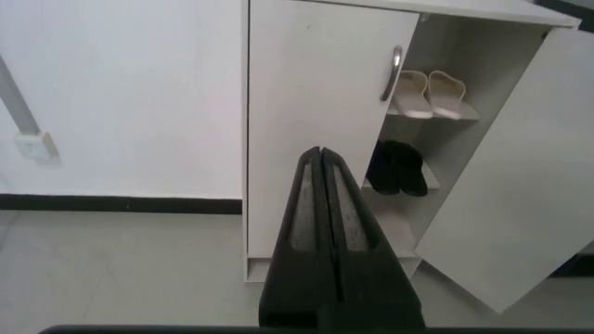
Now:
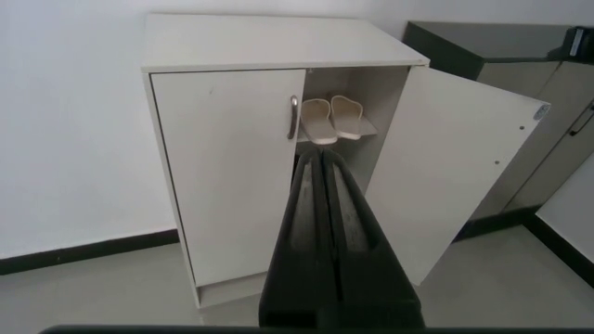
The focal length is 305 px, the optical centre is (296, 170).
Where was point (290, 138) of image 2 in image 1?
[382, 100]
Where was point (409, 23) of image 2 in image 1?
out of view
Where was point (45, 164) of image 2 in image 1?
[131, 110]
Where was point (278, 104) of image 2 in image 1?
[379, 55]
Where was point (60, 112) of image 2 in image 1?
[152, 58]
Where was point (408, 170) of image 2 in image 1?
[516, 165]
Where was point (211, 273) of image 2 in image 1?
[266, 245]
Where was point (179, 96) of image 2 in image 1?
[275, 27]
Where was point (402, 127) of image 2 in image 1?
[519, 110]
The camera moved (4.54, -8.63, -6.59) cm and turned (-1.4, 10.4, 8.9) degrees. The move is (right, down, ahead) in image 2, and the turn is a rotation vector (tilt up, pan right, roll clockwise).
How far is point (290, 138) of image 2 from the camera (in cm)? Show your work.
Same point in image 1: (382, 100)
Lens distortion: small
Without the rotation = (382, 100) rotated by (1.4, -10.4, -8.9) degrees = (313, 86)
Disparity in y = 86 - 138 = -52 px
Pixels from centre = 86 - 170 = -84 px
Depth = (focal length * move down - pixels from centre * move ahead) / disparity = (305 * (-8.63) - (-84) * (-6.59)) / (-52) = (-2632.15 - 553.56) / (-52) = -3185.71 / (-52) = 61.3 cm
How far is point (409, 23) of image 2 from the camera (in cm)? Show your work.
Same point in image 1: out of view, so can't triangulate
Depth ~ 85.7 cm
